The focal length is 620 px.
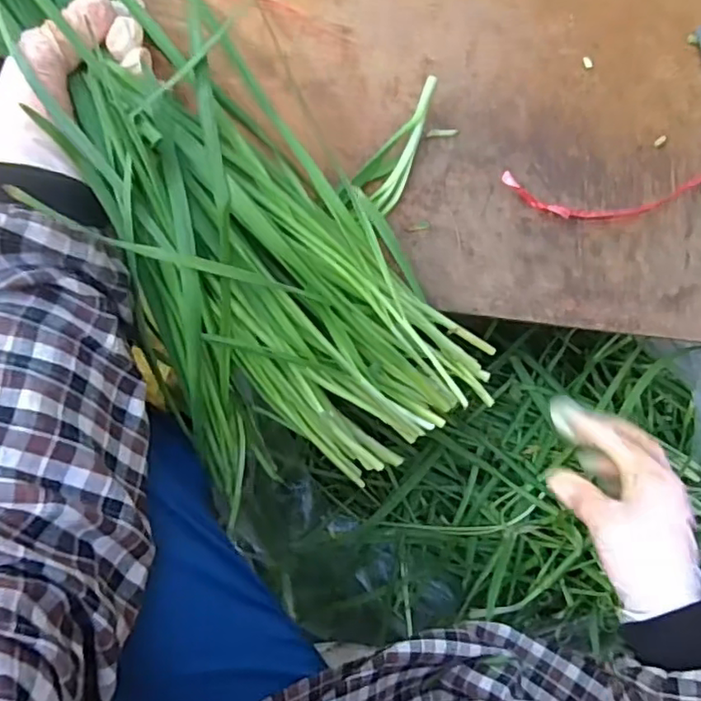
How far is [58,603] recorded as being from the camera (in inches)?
10.55

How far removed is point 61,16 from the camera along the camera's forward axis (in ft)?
1.16

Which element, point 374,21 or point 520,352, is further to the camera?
point 520,352

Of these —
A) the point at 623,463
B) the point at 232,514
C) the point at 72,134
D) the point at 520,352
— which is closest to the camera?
the point at 72,134

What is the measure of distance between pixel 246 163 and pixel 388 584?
37.0 centimetres

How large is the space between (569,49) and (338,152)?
183mm

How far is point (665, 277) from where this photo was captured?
42.0 cm

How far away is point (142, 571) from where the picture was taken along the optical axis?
327 mm

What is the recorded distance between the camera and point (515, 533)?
510 millimetres

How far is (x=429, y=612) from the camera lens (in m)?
0.54

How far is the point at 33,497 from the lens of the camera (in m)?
0.28

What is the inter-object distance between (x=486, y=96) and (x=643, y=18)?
0.450 feet

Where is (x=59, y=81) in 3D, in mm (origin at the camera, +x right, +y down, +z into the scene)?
(-151, -143, 359)

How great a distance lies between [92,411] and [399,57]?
301mm

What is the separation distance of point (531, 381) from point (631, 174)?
188 millimetres

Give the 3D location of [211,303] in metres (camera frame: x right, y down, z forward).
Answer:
(-0.076, -0.027, 0.371)

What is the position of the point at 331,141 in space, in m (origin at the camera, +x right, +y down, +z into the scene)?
(-0.009, -0.139, 0.423)

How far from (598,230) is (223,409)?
0.28 metres

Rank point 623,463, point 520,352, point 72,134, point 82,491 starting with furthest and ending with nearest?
point 520,352 → point 623,463 → point 72,134 → point 82,491

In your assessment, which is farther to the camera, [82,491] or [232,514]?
[232,514]

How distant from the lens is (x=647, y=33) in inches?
17.25

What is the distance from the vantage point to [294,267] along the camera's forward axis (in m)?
0.36
